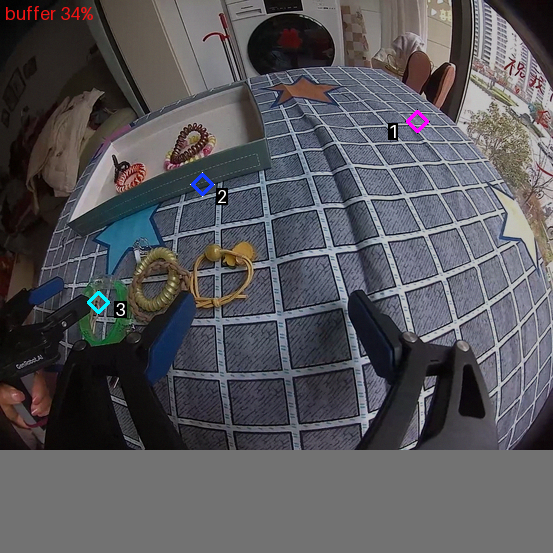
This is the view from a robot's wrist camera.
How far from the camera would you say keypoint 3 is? Roughly 161 mm
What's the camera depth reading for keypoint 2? Roughly 205 mm
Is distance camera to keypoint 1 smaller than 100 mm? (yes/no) No
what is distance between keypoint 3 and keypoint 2 Roughly 172 mm
